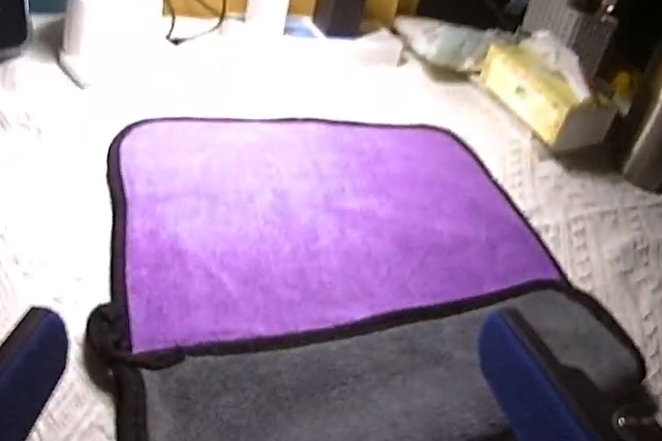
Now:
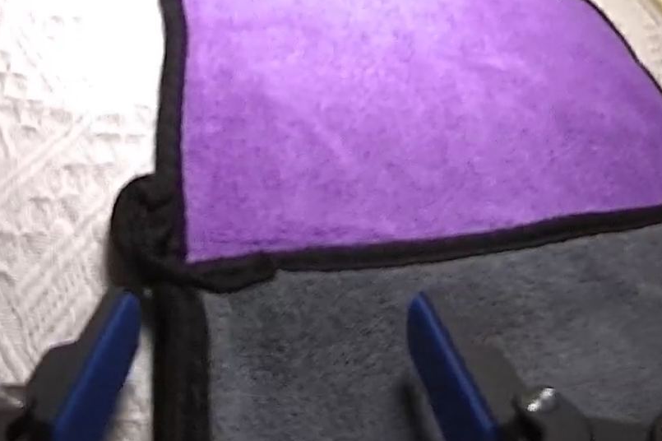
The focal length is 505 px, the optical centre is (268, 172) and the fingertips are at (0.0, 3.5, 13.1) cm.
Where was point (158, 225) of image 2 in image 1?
[114, 332]
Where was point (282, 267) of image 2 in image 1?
[189, 354]
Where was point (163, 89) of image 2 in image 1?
[113, 245]
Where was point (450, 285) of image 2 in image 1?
[298, 361]
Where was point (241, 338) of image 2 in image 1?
[165, 394]
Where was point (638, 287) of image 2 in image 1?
[453, 354]
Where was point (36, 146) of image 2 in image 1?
[33, 285]
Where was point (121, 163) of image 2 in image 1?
[90, 296]
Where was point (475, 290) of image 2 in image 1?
[316, 364]
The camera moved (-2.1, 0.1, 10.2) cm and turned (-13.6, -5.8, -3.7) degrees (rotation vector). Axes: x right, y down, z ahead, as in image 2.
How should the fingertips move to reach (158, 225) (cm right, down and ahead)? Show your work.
In image 1: (114, 332)
Lens distortion: too large to triangulate
Depth by eye ≈ 14.8 cm
Right of the camera = (x - centre x) * depth / focal length = (158 - 268) * 14.8 / 505 = -3.2 cm
Down from the camera = (y - centre y) * depth / focal length = (225 - 172) * 14.8 / 505 = 1.6 cm
From the fingertips = (right, down, depth) - fingertips = (-3.2, 1.6, 14.8) - (0.0, 3.5, 13.1) = (-3.2, -1.9, 1.7) cm
Is that point where the fingertips would close? no
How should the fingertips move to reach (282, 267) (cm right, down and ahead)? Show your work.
In image 1: (189, 354)
Lens distortion: too large to triangulate
Depth by eye ≈ 14.3 cm
Right of the camera = (x - centre x) * depth / focal length = (282 - 268) * 14.3 / 505 = 0.4 cm
Down from the camera = (y - centre y) * depth / focal length = (267 - 172) * 14.3 / 505 = 2.7 cm
From the fingertips = (right, down, depth) - fingertips = (0.4, 2.7, 14.3) - (0.0, 3.5, 13.1) = (0.4, -0.8, 1.2) cm
Is that point where the fingertips would close? maybe
